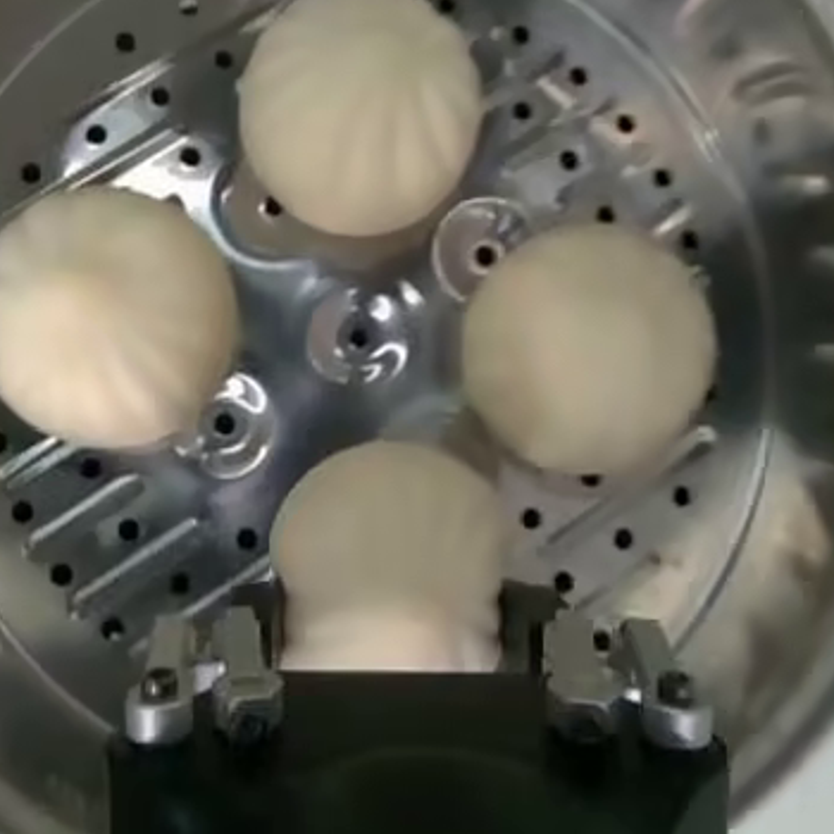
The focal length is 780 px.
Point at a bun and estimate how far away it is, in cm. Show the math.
Pixel: (389, 544)
Edge pixels: (275, 556), (501, 556)
Size in the image = 501 − 275 = 226 px
Real size ≈ 6.5 cm
Depth = focal length × real size ÷ size in the image = 780 × 6.5 ÷ 226 = 22.4 cm
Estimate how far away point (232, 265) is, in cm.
25.7
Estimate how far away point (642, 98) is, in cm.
26.1
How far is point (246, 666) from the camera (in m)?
0.158
